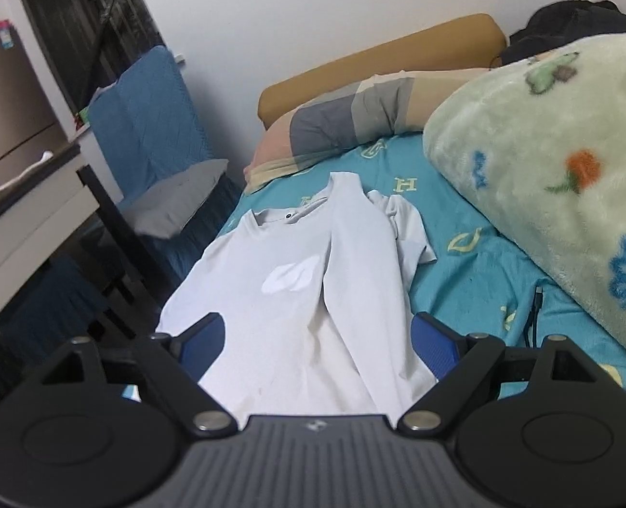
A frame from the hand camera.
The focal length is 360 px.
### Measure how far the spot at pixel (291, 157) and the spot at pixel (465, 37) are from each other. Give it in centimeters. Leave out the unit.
61.6

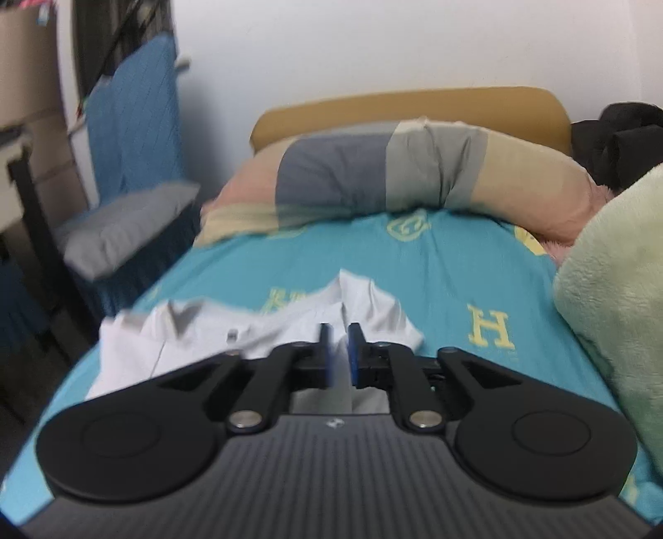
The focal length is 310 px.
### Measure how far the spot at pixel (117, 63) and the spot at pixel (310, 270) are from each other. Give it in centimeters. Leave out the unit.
150.7

